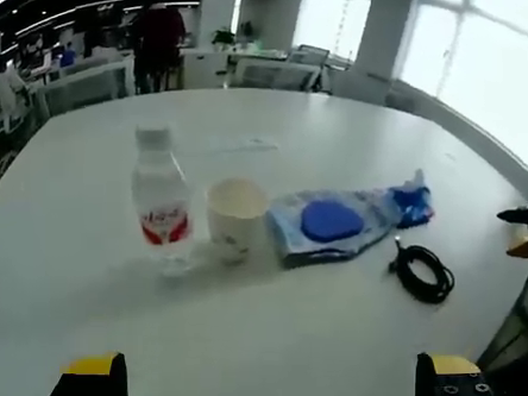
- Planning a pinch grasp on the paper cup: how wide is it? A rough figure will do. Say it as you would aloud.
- Sixty-two millimetres.
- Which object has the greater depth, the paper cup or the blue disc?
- The blue disc.
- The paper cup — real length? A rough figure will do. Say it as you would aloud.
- One hundred two millimetres.
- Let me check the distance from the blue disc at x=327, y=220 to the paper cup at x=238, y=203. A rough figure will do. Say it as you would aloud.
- One hundred forty-one millimetres.
